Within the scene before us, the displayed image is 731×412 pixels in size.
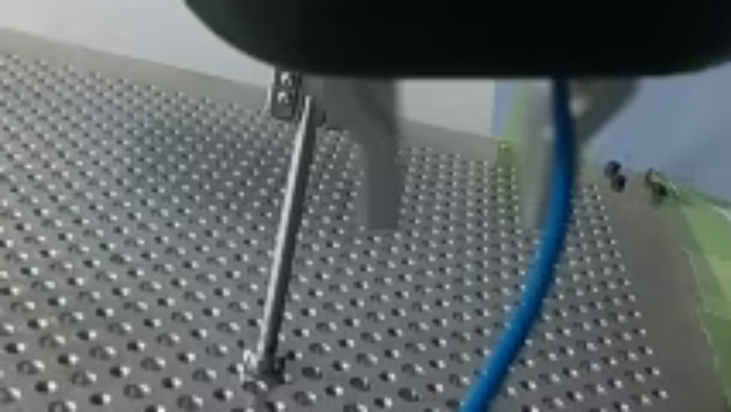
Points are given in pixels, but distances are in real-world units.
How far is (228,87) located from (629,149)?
0.406m

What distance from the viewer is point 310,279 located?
0.502 metres

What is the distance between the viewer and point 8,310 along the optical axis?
42.1 cm

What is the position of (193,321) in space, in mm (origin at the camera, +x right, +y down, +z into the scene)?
(-72, 48, 441)

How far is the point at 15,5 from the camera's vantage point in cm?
127.2

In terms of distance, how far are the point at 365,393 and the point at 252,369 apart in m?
0.046

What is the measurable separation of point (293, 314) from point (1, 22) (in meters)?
0.957

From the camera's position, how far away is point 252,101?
0.758 m

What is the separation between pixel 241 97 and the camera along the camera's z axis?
75.8 centimetres

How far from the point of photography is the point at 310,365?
1.399ft

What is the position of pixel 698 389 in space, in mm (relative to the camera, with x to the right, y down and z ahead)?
(151, 83, 475)

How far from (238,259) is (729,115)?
64.7 cm

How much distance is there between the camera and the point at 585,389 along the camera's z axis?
0.453m

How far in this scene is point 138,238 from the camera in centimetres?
50.5

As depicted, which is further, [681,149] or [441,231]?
[681,149]

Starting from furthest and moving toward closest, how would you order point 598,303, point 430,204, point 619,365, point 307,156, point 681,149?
1. point 681,149
2. point 430,204
3. point 598,303
4. point 619,365
5. point 307,156

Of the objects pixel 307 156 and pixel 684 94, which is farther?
pixel 684 94

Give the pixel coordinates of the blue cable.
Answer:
(506, 348)
